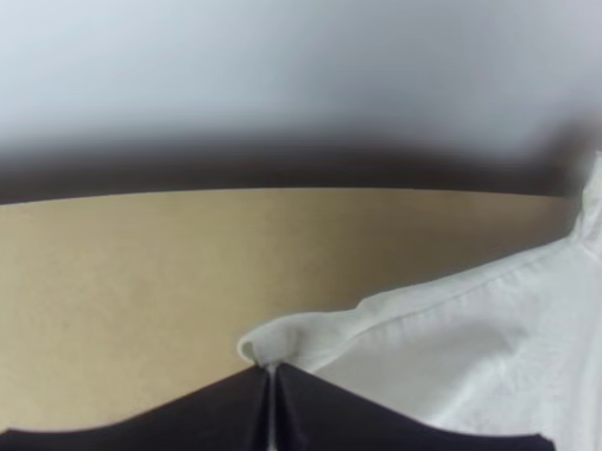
<question>Is it the spot at <21, 39> or the spot at <202, 405> that's closer to the camera?</question>
<answer>spot at <202, 405></answer>
<question>Is it the spot at <134, 120> or the spot at <75, 43> that's closer to the camera?</question>
<answer>spot at <75, 43></answer>
<question>Is it the spot at <447, 259> or the spot at <20, 54> that's closer to the camera?</question>
<answer>spot at <20, 54></answer>
